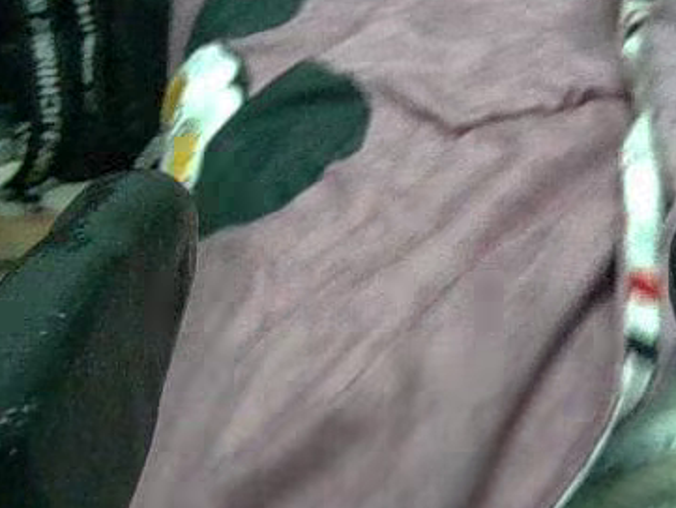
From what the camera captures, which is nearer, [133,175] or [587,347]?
[133,175]

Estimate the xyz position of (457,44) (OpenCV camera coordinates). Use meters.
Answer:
(0.057, -0.099, 0.353)

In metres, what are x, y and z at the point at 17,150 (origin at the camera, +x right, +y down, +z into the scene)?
(-0.464, -0.151, 1.132)

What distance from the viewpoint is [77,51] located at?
97.6 centimetres

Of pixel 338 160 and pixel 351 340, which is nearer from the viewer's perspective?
pixel 351 340

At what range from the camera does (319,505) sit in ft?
0.669

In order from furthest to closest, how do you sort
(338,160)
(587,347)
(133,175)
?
(338,160)
(587,347)
(133,175)

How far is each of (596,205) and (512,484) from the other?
79 mm

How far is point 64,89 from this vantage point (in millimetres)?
991

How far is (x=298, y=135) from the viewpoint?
0.334 metres

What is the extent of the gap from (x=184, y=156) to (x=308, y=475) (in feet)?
0.768

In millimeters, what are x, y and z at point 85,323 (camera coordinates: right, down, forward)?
(-22, 6, 68)

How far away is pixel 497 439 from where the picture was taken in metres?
0.190

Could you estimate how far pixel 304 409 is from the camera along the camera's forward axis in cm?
21.6

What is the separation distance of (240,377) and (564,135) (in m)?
0.152

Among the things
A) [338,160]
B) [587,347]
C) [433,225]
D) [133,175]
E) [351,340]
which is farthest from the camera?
[338,160]

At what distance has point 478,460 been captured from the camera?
189 mm

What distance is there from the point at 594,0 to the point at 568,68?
0.261ft

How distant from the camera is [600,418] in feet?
0.607

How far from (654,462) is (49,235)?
7.59 inches

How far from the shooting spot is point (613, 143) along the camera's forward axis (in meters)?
0.283

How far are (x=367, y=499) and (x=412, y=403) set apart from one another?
26 millimetres

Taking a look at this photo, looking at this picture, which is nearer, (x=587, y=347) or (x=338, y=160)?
(x=587, y=347)
